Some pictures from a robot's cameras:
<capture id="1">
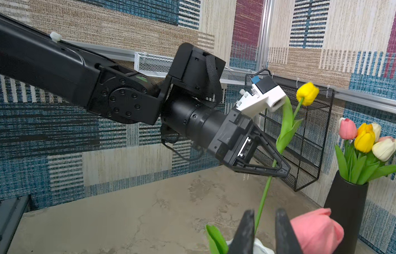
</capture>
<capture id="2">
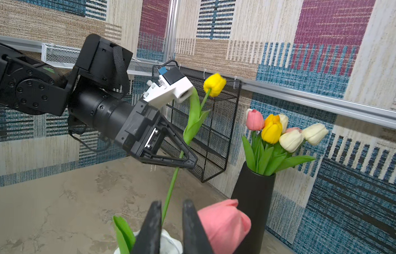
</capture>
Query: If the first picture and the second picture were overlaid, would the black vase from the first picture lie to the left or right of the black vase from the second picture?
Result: right
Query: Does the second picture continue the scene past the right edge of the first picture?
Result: yes
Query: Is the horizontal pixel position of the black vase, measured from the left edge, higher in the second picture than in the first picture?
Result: no
